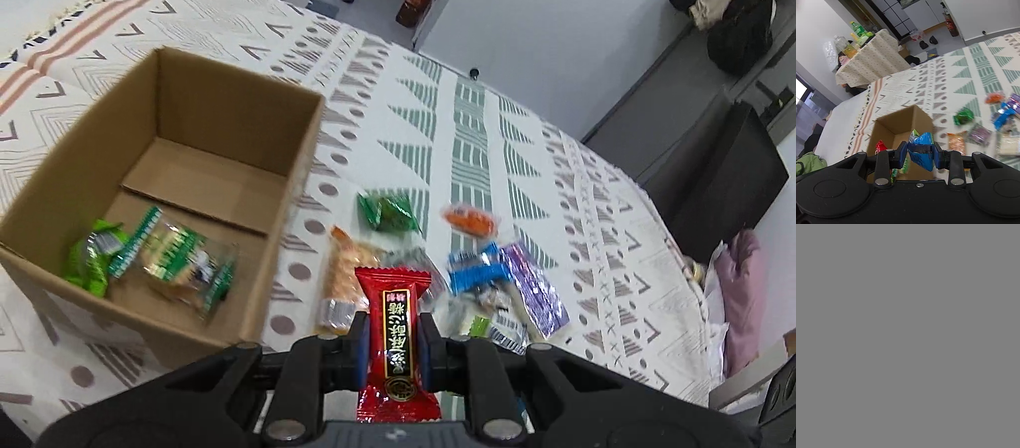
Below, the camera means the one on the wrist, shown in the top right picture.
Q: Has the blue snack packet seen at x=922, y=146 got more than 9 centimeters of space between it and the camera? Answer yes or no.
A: yes
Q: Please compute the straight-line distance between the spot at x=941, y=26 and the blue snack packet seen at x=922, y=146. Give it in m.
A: Roughly 2.706 meters.
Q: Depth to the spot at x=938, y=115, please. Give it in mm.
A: Somewhere near 375 millimeters.
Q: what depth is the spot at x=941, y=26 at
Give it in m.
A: The spot at x=941, y=26 sits about 2.089 meters away.
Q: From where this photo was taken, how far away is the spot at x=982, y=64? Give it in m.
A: The spot at x=982, y=64 sits about 0.382 meters away.
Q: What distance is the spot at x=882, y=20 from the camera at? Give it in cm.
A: Around 261.5 centimeters.
